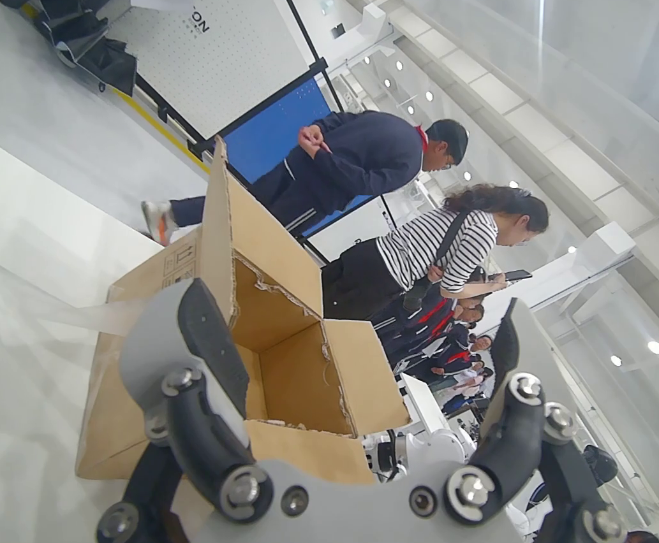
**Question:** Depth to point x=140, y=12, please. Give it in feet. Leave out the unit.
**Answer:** 5.8

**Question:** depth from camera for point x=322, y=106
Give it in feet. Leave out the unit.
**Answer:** 8.4

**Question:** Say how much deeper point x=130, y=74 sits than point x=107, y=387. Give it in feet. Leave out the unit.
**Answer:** 4.9

